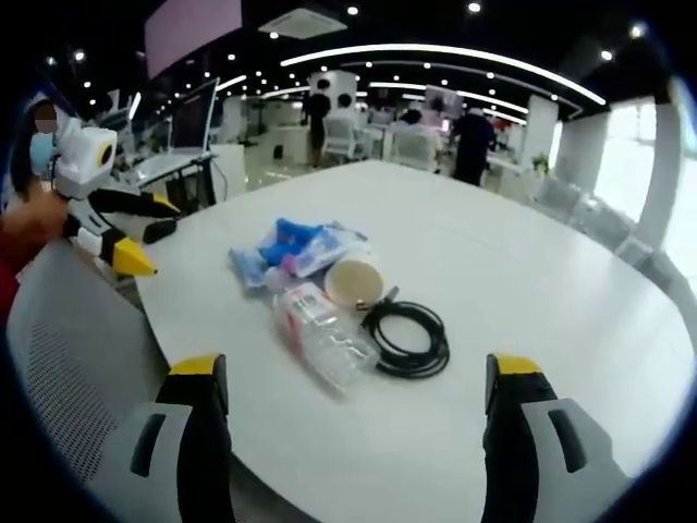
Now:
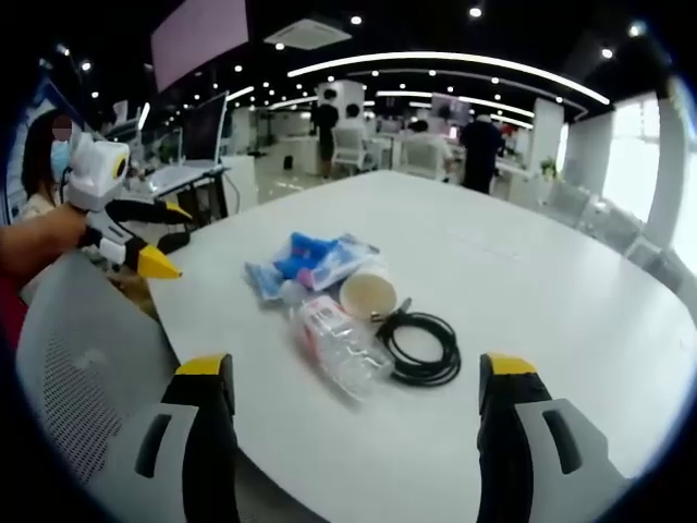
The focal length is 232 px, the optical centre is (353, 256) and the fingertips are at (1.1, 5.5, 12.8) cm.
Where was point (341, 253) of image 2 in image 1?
[326, 239]
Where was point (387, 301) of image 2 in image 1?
[373, 289]
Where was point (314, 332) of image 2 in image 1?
[297, 320]
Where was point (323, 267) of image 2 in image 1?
[308, 253]
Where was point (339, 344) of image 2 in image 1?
[322, 333]
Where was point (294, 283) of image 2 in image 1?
[278, 270]
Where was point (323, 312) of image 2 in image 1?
[307, 299]
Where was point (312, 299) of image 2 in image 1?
[295, 285]
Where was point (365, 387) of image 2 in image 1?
[349, 377]
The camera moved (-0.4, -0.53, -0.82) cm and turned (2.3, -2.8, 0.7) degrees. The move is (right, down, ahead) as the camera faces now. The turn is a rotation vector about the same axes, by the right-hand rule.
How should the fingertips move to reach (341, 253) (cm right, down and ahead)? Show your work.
Match in image 1: (326, 239)
Lens distortion: small
With the camera's turn undone = (326, 239) rotated by (-2.3, 2.8, -0.7) degrees = (337, 249)
Disparity in x = 337 − 341 = -4 px, too small to triangulate
Depth ≈ 28.1 cm
Right of the camera = (x − centre x) × depth / focal length = (341 − 353) × 28.1 / 232 = -1.5 cm
Down from the camera = (y − centre y) × depth / focal length = (253 − 256) × 28.1 / 232 = -0.4 cm
Offset = (right, down, depth) − fingertips = (-1.5, -0.4, 28.1) − (1.1, 5.5, 12.8) = (-2.6, -5.9, 15.3) cm
Between the fingers? no
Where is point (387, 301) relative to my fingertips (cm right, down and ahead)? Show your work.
Match in image 1: (373, 289)
Lens distortion: small
With the camera's turn undone = (373, 289) rotated by (-2.3, 2.8, -0.7) degrees = (385, 298)
Disparity in y = 298 − 301 = -3 px, too small to triangulate
Depth ≈ 29.1 cm
Right of the camera = (x − centre x) × depth / focal length = (387 − 353) × 29.1 / 232 = 4.3 cm
Down from the camera = (y − centre y) × depth / focal length = (301 − 256) × 29.1 / 232 = 5.6 cm
Offset = (right, down, depth) − fingertips = (4.3, 5.6, 29.1) − (1.1, 5.5, 12.8) = (3.2, 0.1, 16.3) cm
Between the fingers? no
